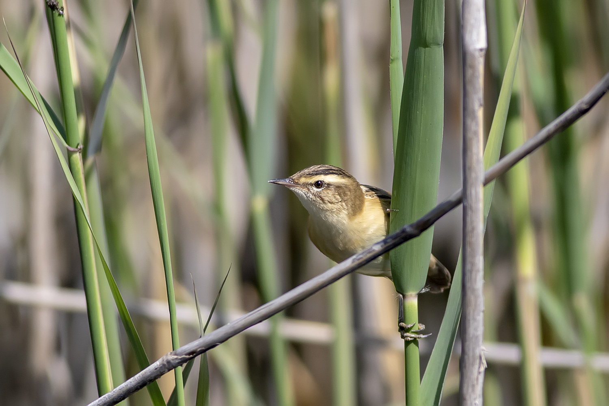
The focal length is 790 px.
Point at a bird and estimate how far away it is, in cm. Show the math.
Position in the image: (351, 219)
Endpoints: (294, 173), (441, 291)
Apparent size = √((441 − 294)² + (291 − 173)²) = 189 px
Physical size ≈ 6.5 cm
Distance = focal length × physical size / apparent size = 790 × 6.5 / 189 = 27.2 cm
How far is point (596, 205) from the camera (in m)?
0.356
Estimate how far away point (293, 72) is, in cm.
37.9
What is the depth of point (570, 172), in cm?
28.4
